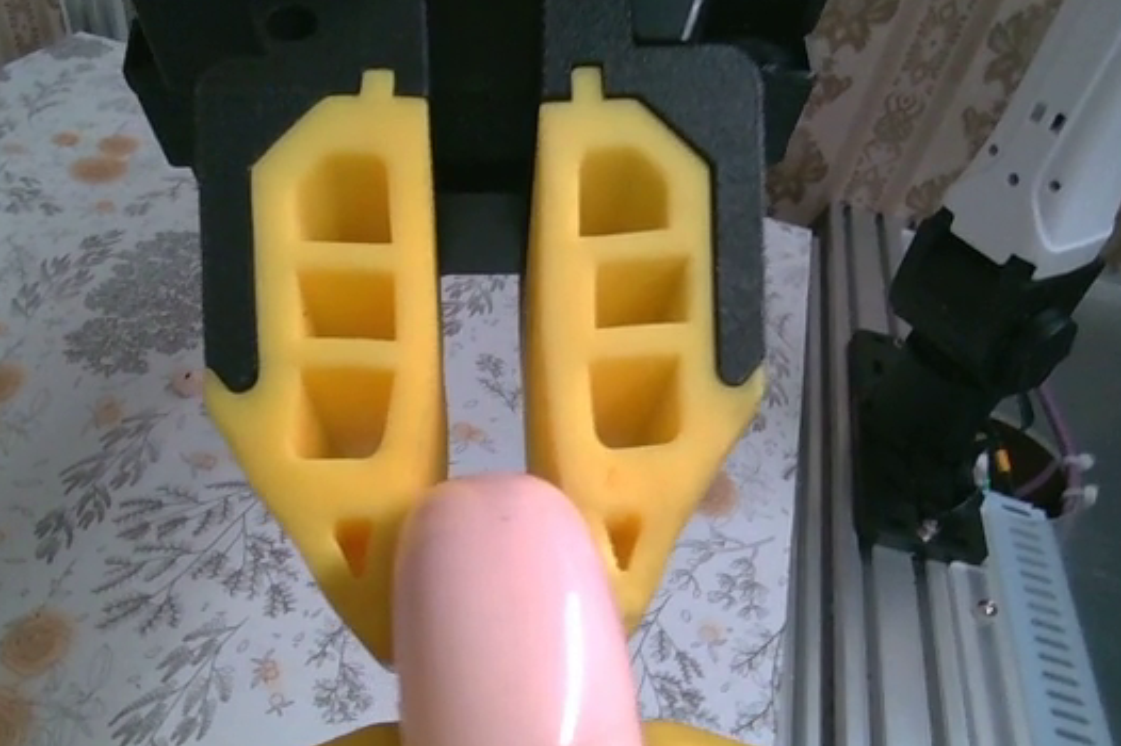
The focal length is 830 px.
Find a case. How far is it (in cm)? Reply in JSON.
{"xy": [516, 649], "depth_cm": 6.5}
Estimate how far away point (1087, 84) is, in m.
0.344
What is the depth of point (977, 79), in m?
0.651
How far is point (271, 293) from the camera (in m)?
0.090
